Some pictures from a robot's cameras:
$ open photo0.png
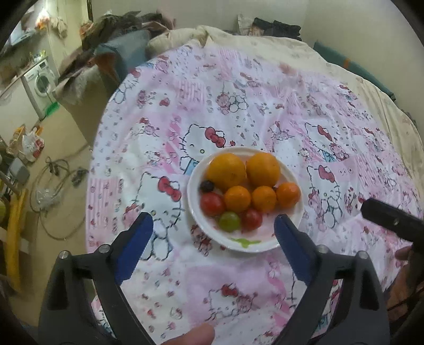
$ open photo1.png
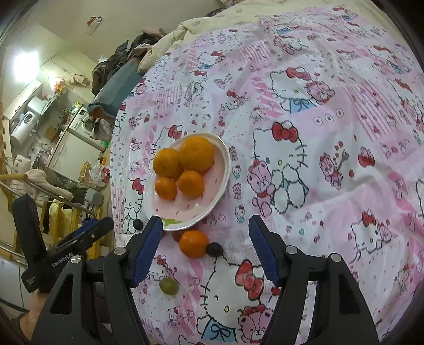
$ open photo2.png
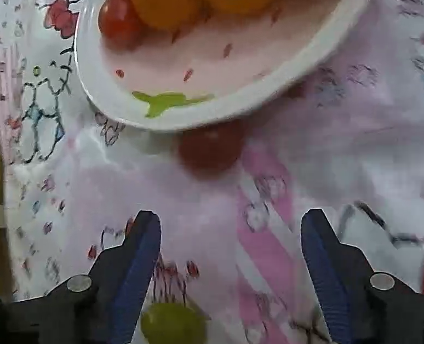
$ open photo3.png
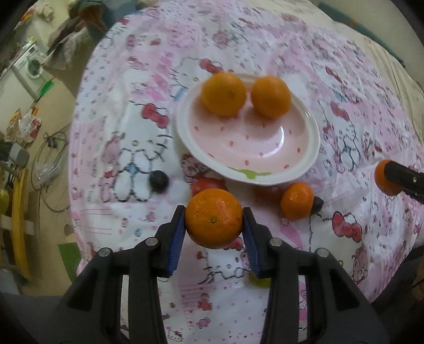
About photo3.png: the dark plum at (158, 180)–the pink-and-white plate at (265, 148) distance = 141 millimetres
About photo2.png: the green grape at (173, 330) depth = 142 millimetres
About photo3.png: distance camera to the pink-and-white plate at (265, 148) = 209 millimetres
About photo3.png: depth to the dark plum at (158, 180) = 168 millimetres
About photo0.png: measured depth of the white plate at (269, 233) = 232 millimetres
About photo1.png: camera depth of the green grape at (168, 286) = 209 millimetres
